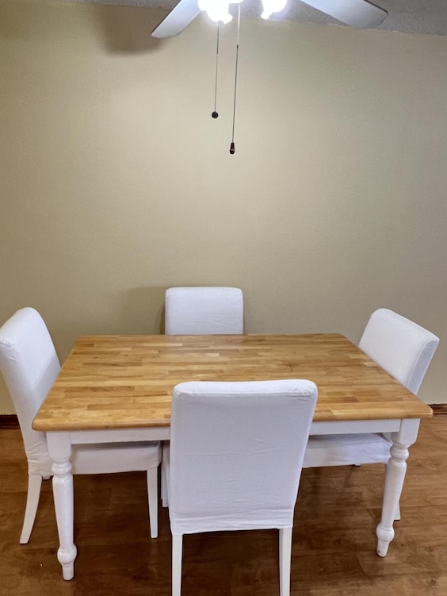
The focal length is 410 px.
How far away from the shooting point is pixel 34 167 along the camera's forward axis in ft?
7.14

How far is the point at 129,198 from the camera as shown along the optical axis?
2.27m

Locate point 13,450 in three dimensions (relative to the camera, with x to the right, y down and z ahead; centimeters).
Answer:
(-117, 84, 225)

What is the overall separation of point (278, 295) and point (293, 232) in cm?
39

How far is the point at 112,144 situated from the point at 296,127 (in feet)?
3.35

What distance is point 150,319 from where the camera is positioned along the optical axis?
244 centimetres

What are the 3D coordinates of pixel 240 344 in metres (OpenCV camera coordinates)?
(0.08, 0.22, 1.97)

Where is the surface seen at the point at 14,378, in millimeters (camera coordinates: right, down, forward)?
(-722, 279, 1404)

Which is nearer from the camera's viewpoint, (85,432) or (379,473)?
(85,432)

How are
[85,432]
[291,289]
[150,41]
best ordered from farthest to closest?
[291,289] > [150,41] > [85,432]

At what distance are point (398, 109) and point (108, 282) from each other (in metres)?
1.93

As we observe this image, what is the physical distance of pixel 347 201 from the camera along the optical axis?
245 cm

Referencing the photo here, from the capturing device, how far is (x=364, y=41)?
7.46 feet

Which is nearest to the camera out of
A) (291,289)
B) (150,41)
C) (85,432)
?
(85,432)

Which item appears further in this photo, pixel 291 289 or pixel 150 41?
pixel 291 289

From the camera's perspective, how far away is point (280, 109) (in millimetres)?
2282

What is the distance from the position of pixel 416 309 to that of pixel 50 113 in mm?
2425

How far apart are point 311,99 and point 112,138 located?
1.11m

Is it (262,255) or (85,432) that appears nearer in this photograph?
(85,432)

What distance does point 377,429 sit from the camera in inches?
56.3

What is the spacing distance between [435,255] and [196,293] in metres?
1.54

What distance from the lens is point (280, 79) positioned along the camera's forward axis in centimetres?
225

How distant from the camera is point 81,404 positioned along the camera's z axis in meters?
1.36
